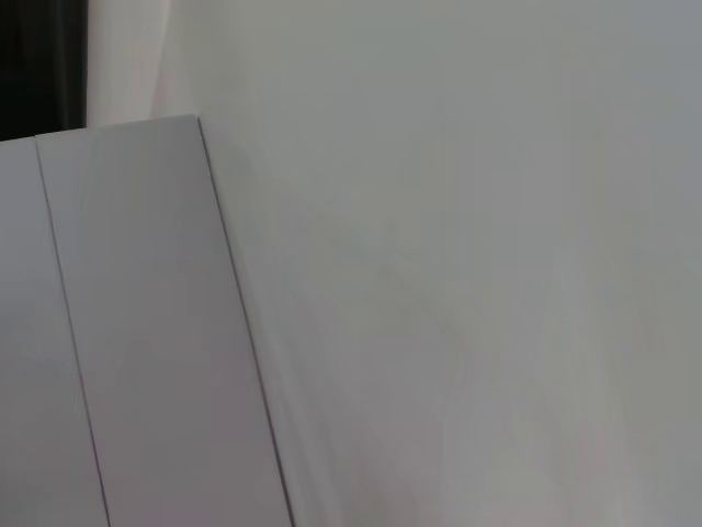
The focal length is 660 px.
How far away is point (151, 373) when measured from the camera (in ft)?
3.24

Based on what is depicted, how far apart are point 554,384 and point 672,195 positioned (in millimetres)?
176

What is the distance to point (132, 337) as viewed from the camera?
0.99 m

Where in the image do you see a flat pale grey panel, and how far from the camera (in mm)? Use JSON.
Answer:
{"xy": [122, 331], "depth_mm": 993}

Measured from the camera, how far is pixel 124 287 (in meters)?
1.01

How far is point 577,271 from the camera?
0.46 m

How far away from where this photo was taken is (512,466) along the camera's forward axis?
54.6cm

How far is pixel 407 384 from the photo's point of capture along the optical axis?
0.67 m

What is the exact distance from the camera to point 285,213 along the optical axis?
871mm

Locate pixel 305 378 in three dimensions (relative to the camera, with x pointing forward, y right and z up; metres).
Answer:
(0.891, -0.071, -0.152)

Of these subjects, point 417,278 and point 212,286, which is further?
point 212,286

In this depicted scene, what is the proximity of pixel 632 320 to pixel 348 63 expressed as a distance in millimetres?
386

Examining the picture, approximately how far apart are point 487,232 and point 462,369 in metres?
0.14

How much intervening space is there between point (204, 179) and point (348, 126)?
1.587 feet

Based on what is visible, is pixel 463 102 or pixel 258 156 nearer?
pixel 463 102

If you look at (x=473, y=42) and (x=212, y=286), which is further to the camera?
(x=212, y=286)

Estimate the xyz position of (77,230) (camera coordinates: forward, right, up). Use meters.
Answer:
(1.022, -0.429, 0.053)

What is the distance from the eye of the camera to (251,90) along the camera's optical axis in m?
0.92
